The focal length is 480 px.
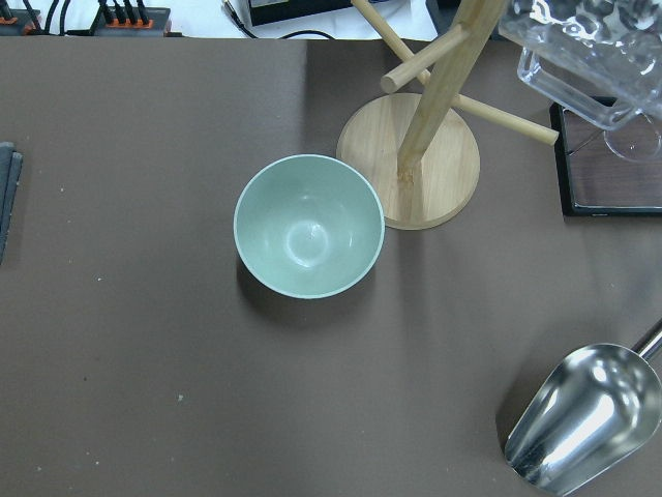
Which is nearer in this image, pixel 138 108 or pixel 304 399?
pixel 304 399

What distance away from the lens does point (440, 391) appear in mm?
452

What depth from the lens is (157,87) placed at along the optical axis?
515 mm

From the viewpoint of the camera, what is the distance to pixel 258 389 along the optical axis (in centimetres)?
44.4

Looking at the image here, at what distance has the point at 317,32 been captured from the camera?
0.658 meters

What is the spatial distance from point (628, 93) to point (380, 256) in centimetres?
28.1

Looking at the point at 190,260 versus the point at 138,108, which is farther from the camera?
the point at 138,108

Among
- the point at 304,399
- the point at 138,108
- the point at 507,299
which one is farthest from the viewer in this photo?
the point at 138,108

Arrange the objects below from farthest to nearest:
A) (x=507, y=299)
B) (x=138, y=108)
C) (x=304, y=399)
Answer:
(x=138, y=108)
(x=507, y=299)
(x=304, y=399)

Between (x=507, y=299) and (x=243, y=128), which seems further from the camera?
(x=243, y=128)

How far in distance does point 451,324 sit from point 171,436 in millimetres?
281

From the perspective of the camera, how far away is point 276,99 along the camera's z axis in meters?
0.519

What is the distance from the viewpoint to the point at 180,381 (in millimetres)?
443

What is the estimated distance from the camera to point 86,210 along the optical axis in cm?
47.8

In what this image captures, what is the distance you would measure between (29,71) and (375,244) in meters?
0.418

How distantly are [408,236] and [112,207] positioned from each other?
30.0cm

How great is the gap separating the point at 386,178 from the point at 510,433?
27.2 cm

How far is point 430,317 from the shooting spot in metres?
0.469

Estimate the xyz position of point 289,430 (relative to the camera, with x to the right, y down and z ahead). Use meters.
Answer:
(-0.039, 0.167, 0.437)

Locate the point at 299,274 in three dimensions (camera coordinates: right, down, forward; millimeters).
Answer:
(-31, 27, 457)

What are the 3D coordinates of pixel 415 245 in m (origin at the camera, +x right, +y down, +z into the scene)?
(0.084, -0.001, 0.486)

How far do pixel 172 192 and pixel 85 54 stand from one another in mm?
190

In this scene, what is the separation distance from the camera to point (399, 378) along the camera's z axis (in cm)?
45.3
